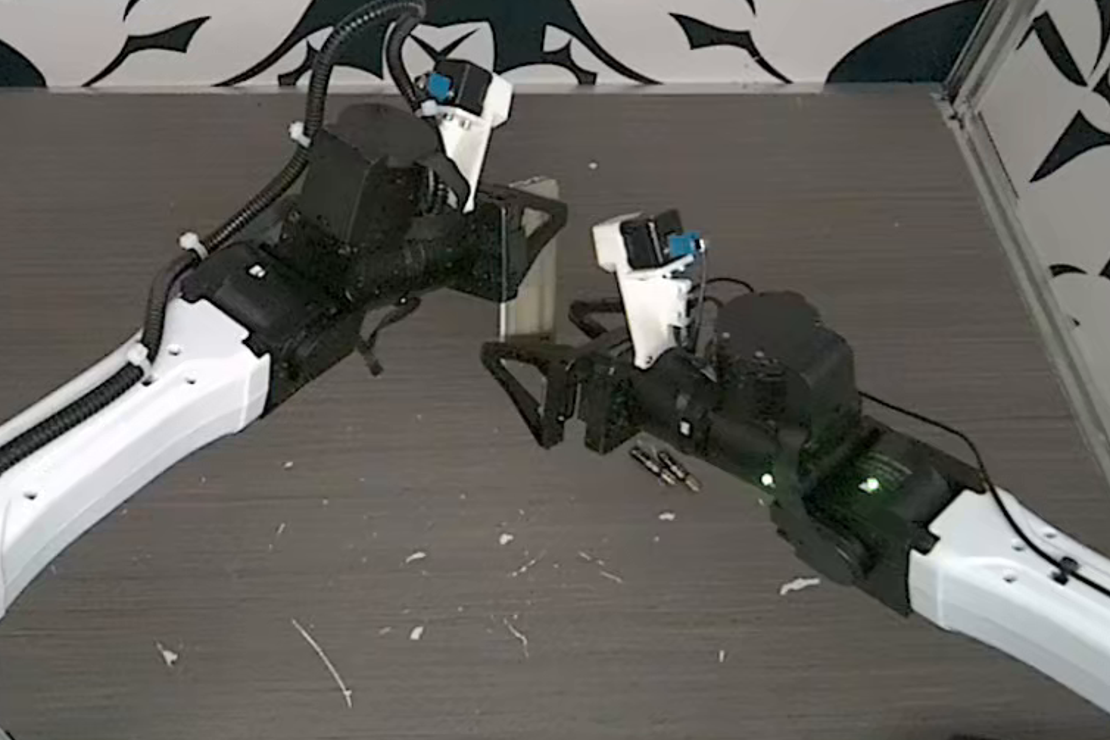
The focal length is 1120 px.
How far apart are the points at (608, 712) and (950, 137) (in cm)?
75.4
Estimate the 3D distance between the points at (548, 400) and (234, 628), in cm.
36.1
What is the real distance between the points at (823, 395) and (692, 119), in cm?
68.6
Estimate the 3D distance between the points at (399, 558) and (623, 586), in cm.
18.0
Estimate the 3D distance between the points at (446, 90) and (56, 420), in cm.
31.2
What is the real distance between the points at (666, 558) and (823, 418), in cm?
36.4
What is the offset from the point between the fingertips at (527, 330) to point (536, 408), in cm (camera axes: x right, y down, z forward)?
-0.2, 4.3, -6.2
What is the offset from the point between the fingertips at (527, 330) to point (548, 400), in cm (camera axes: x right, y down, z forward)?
0.1, 3.3, -9.3
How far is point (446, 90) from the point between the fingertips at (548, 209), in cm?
13.9
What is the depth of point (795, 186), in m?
1.23
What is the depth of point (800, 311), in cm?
60.0
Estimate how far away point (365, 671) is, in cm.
84.9
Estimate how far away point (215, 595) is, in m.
0.89
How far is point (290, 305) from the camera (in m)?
0.58
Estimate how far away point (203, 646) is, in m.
0.86
